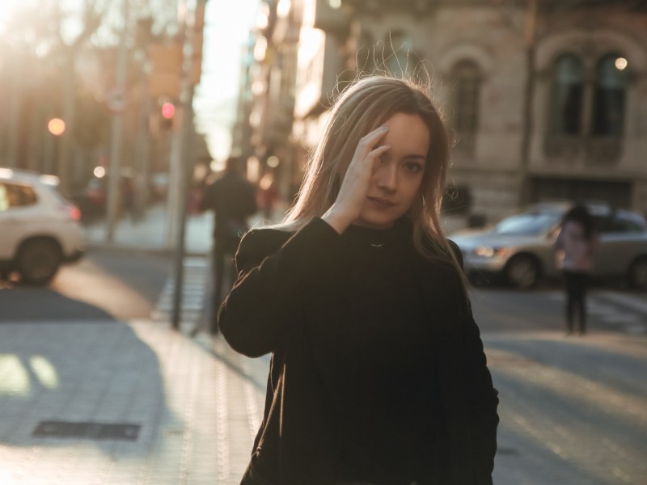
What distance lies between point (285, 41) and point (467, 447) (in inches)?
2828

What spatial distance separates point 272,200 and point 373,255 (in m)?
39.7

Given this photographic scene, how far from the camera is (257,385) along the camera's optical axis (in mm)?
9430

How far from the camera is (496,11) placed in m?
39.9

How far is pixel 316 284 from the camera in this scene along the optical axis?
96.3 inches

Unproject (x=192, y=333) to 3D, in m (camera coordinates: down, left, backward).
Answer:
(0.96, 1.38, -12.87)

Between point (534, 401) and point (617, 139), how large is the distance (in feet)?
104

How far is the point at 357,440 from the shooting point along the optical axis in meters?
2.38

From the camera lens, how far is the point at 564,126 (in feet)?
131

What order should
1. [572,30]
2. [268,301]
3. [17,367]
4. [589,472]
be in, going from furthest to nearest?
[572,30], [17,367], [589,472], [268,301]

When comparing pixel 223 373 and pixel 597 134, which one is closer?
pixel 223 373

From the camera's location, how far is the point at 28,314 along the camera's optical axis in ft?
46.8

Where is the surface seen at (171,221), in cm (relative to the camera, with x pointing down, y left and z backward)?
(-48, 354, -2831)

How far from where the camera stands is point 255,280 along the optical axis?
2.43 m

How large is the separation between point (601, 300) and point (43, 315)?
35.9 ft

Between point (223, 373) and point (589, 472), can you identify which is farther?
point (223, 373)

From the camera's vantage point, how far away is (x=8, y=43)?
47.9 meters

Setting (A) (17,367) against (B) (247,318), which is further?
(A) (17,367)

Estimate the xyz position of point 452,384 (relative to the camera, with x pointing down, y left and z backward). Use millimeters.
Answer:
(289, -263, -2480)

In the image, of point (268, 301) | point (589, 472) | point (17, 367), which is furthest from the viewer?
point (17, 367)

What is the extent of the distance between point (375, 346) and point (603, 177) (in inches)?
1521

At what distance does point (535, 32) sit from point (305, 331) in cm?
3546

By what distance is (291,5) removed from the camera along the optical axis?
224ft
